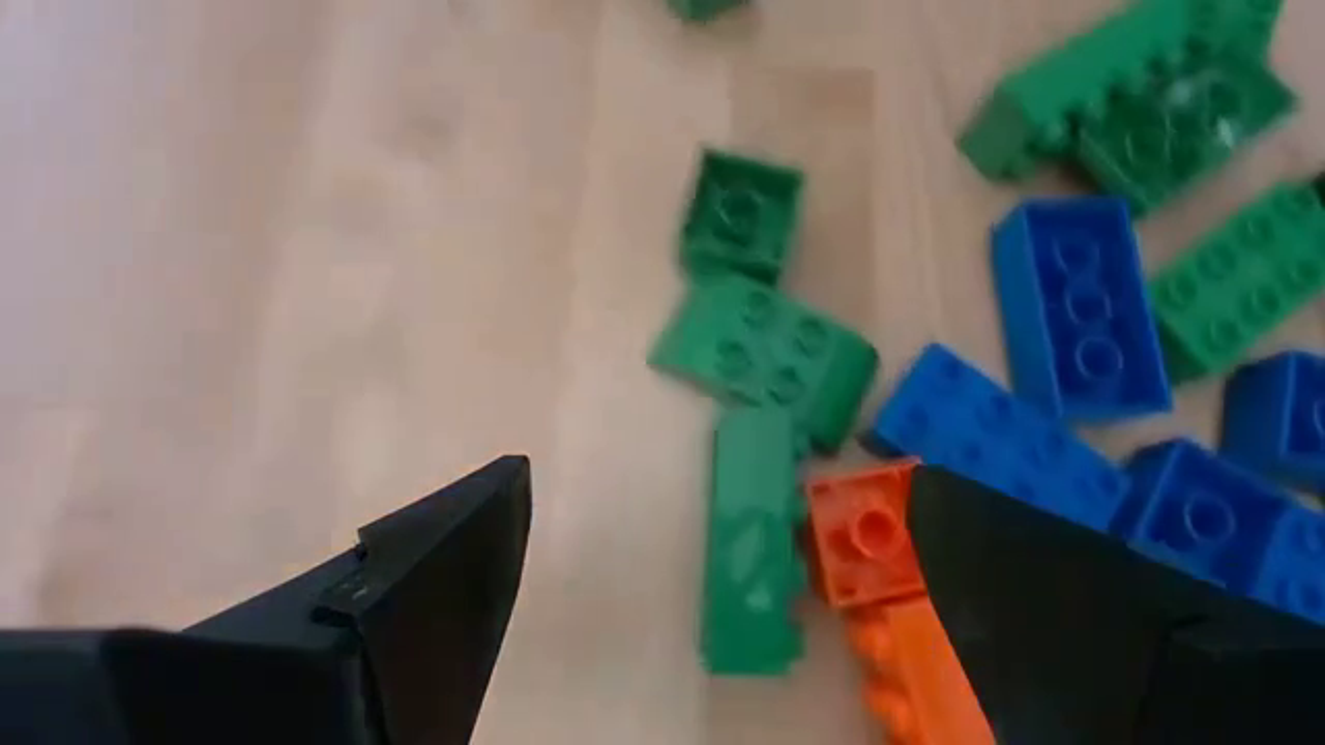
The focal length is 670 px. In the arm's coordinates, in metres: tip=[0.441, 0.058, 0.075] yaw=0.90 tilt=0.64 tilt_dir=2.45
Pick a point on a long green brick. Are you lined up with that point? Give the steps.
Long green brick: pixel (750, 543)
Spot straight below the gripper: (705, 524)
Error right in the image ≈ 0.011 m
Error up in the image ≈ -0.004 m
Image right, in the arm's axes = (cos(yaw), sin(yaw)) = (cos(0.90), sin(0.90)) = (0.622, 0.783)
Image up, in the arm's axes = (-sin(yaw), cos(yaw)) = (-0.783, 0.622)
Move = error right × image right + error up × image up = 0.011 × (0.622, 0.783) + (-0.004) × (-0.783, 0.622) = (0.010, 0.006) m
Goal = tip + move = (0.441, 0.058) + (0.010, 0.006) = (0.451, 0.064) m
Distance to move = √(0.010² + 0.006²) = 0.012 m
Lined up (within 0.02 m)? 0.012 < 0.02, so yes
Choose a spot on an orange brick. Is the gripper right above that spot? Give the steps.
Orange brick: pixel (880, 570)
Spot straight below the gripper: (705, 524)
Error right in the image ≈ 0.044 m
Error up in the image ≈ -0.011 m
Image right, in the arm's axes = (cos(yaw), sin(yaw)) = (cos(0.90), sin(0.90)) = (0.622, 0.783)
Image up, in the arm's axes = (-sin(yaw), cos(yaw)) = (-0.783, 0.622)
Move = error right × image right + error up × image up = 0.044 × (0.622, 0.783) + (-0.011) × (-0.783, 0.622) = (0.036, 0.028) m
Goal = tip + move = (0.441, 0.058) + (0.036, 0.028) = (0.477, 0.086) m
Distance to move = √(0.036² + 0.028²) = 0.046 m
Lined up (within 0.02 m)? 0.046 ≥ 0.02, so no
